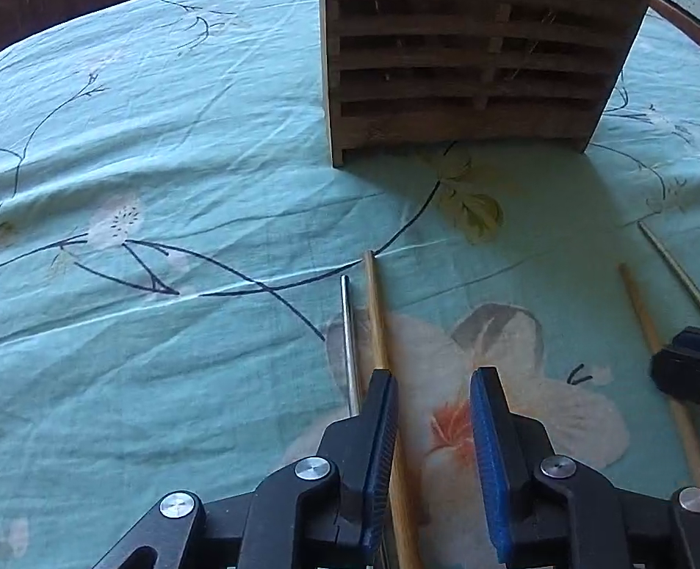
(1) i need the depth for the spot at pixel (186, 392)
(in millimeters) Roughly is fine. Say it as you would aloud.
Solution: one hundred sixty millimetres
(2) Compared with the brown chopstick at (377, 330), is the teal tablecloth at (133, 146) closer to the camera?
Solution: no
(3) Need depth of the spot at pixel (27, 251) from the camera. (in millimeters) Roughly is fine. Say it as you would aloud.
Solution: one hundred ninety-two millimetres
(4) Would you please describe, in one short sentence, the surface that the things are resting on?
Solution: They are resting on a light teal cloth with a floral pattern.
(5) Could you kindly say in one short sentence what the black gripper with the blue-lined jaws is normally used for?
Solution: It is normally used for grasping and picking up objects.
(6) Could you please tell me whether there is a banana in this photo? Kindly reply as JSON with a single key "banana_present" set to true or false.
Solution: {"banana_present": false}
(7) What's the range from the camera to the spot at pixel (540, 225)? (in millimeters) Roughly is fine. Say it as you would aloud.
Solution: two hundred five millimetres
